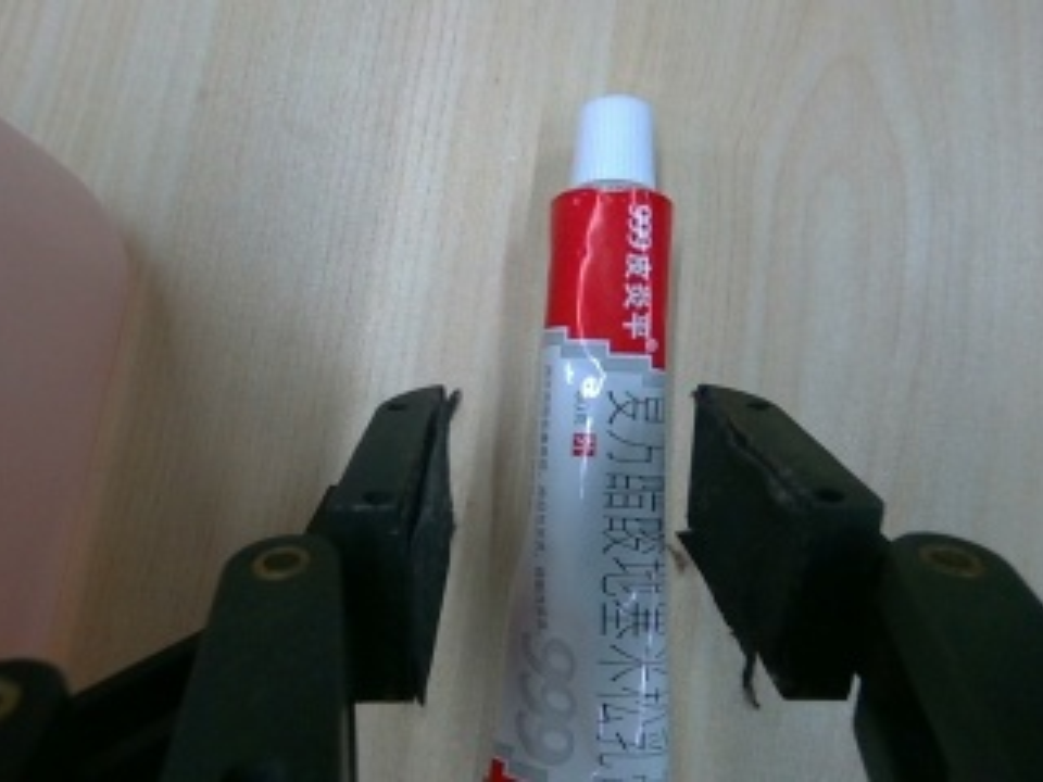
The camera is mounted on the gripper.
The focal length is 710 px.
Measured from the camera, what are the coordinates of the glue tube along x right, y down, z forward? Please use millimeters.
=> 11, 46, 108
